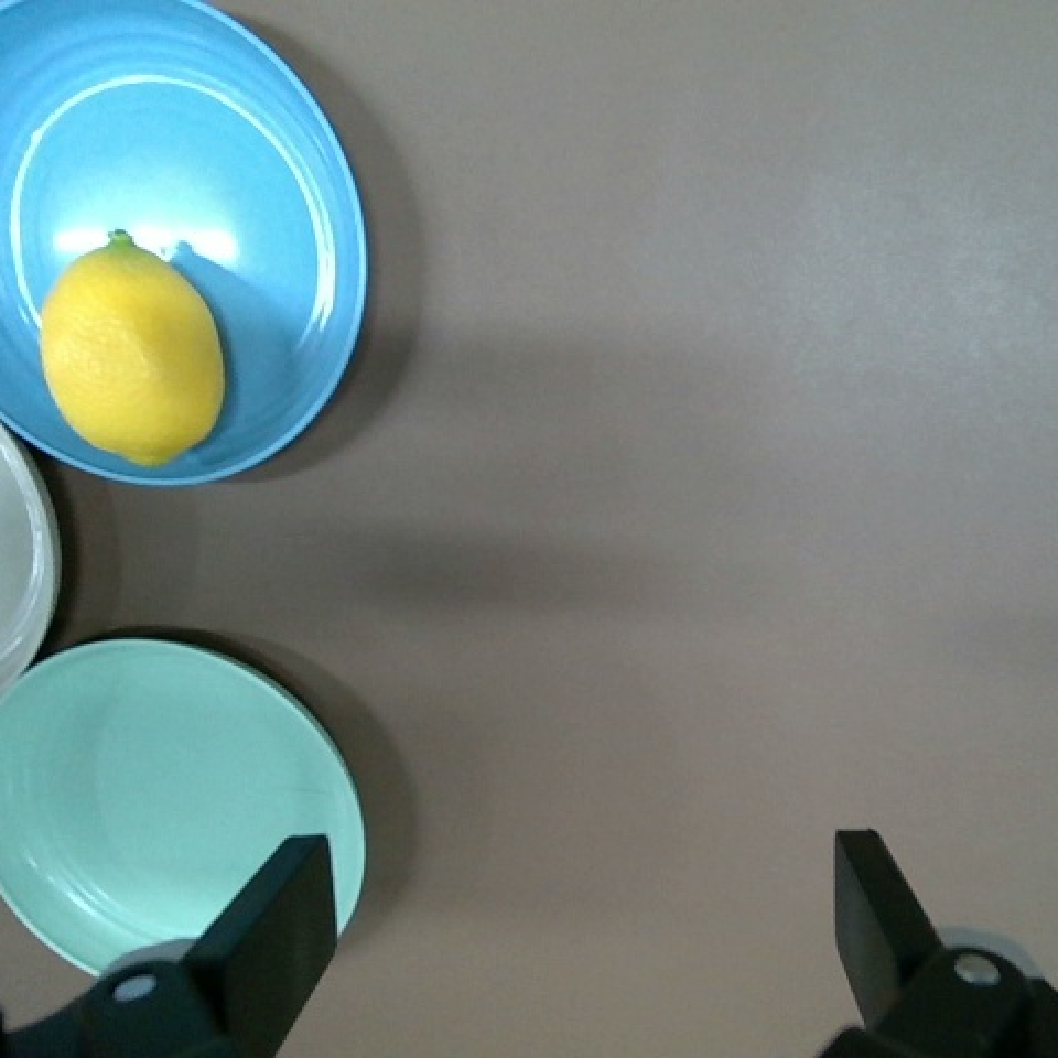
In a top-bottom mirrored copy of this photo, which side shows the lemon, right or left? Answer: left
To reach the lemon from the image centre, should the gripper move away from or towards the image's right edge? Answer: away from
